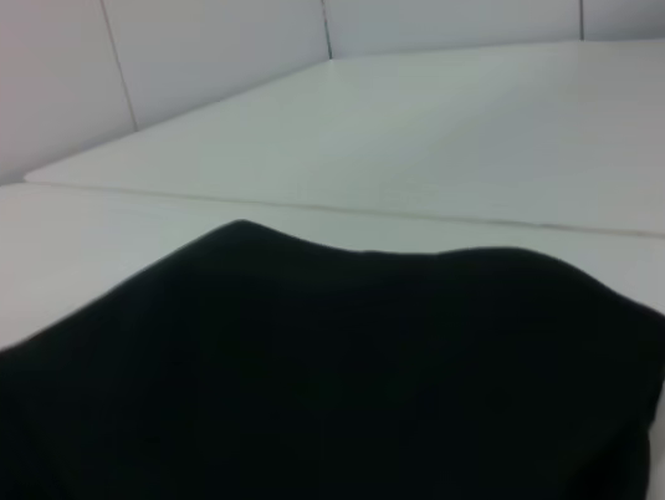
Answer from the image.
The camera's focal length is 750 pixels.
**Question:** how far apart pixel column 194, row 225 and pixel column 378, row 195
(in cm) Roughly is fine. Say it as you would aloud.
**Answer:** Fourteen centimetres

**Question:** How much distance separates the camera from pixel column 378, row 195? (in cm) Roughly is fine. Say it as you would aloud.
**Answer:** Fifty-five centimetres

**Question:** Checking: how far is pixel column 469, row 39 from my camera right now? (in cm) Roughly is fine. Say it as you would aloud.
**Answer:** One hundred seven centimetres

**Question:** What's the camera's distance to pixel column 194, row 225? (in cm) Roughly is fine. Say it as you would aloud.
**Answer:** Fifty-six centimetres

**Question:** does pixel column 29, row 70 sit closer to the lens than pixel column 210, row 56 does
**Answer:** Yes

